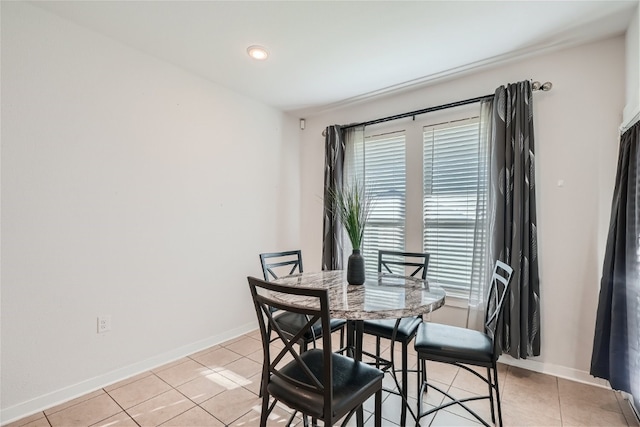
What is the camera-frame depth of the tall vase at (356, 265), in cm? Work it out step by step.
Edges: (356, 249), (356, 285)
Real span parallel to the image plane ≈ 24.3 cm
Apparent span = 285 - 249 = 36 px
Focal length ≈ 300 px
Depth = focal length × real span / apparent span = 300 × 24.3 / 36 = 202.5 cm
